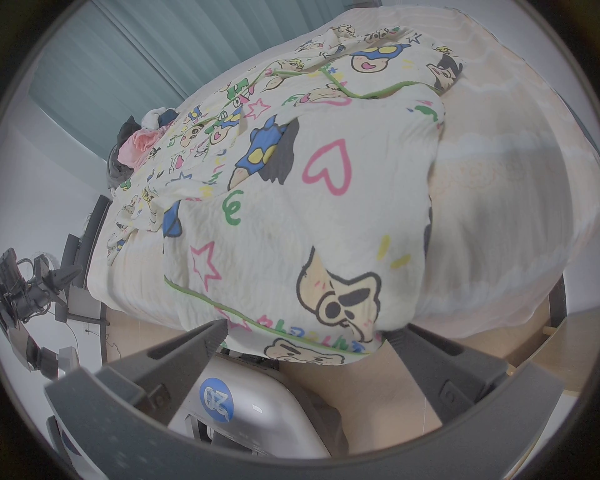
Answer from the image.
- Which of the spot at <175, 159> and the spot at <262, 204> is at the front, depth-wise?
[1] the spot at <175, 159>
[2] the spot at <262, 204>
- [2] the spot at <262, 204>
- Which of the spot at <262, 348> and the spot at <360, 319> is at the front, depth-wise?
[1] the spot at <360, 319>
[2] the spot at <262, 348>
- [1] the spot at <360, 319>
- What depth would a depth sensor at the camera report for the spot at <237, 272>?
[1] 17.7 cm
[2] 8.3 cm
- [2] 8.3 cm
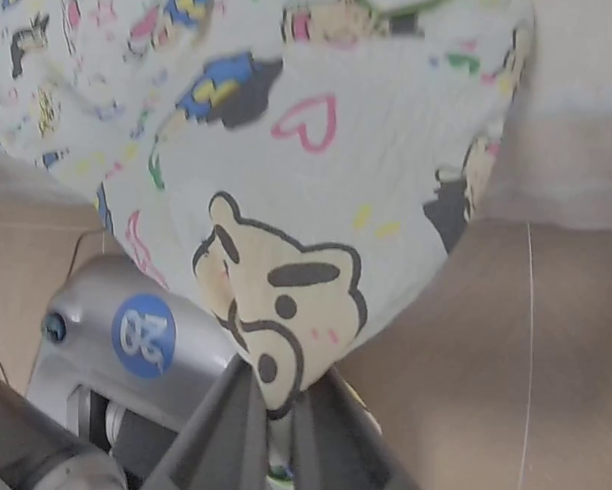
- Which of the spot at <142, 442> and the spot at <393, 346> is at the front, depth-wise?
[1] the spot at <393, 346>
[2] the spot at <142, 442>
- [2] the spot at <142, 442>
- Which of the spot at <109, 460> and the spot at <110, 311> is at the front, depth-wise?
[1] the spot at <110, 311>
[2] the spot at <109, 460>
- [2] the spot at <109, 460>
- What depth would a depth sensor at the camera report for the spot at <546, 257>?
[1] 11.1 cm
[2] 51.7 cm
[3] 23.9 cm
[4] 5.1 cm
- [2] 51.7 cm
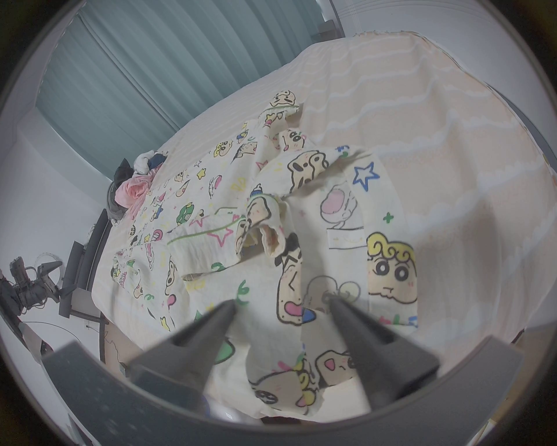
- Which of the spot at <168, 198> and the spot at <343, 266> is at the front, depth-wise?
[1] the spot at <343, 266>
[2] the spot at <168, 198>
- [1] the spot at <343, 266>
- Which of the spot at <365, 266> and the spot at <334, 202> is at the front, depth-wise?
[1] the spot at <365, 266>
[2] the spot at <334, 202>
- [1] the spot at <365, 266>
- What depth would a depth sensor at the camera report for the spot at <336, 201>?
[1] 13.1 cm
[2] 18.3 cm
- [1] 13.1 cm
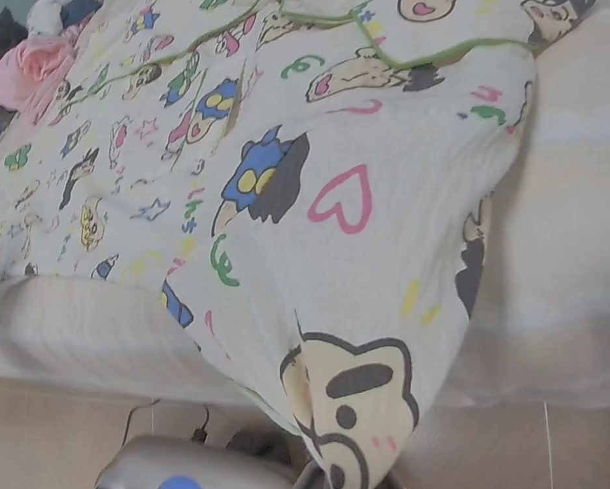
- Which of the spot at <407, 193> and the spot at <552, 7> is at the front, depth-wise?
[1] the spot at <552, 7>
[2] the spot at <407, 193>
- [2] the spot at <407, 193>
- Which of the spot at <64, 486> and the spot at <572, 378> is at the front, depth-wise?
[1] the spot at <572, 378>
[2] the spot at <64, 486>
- [1] the spot at <572, 378>
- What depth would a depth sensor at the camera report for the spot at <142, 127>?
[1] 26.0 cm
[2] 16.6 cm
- [1] 26.0 cm
